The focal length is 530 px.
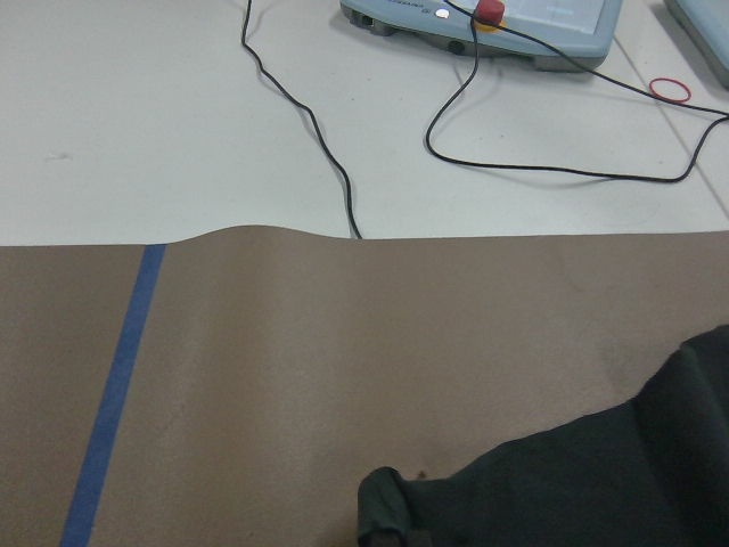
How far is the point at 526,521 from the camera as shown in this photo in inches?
7.16

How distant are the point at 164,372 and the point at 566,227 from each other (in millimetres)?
328

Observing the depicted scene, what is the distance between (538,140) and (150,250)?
36.8 centimetres

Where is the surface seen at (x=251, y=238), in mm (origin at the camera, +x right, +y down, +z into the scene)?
(-56, -19, 259)

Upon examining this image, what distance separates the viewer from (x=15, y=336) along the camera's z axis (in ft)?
0.751

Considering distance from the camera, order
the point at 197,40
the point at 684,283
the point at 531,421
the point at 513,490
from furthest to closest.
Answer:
the point at 197,40 > the point at 684,283 > the point at 531,421 > the point at 513,490

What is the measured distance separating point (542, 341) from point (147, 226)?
0.313 m

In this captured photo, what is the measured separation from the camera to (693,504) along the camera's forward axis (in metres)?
0.188

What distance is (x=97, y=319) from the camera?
235mm

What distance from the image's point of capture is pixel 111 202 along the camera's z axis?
16.81 inches

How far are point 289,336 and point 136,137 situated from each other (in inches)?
13.38

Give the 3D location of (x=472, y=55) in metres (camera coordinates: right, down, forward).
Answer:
(0.115, -0.239, 0.572)

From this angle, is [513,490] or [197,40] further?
[197,40]

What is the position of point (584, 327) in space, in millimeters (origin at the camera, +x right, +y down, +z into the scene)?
(98, 23, 237)

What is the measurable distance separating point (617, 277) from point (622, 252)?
17mm

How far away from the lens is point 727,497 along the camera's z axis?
0.597 ft

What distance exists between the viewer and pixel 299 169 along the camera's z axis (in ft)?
1.505

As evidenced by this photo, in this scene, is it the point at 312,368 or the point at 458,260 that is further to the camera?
the point at 458,260

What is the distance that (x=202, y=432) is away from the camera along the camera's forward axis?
0.670ft

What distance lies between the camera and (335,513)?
0.615 ft

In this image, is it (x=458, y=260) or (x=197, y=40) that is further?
(x=197, y=40)

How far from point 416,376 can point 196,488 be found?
9.4 cm

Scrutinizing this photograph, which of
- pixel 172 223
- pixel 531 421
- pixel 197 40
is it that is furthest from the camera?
pixel 197 40
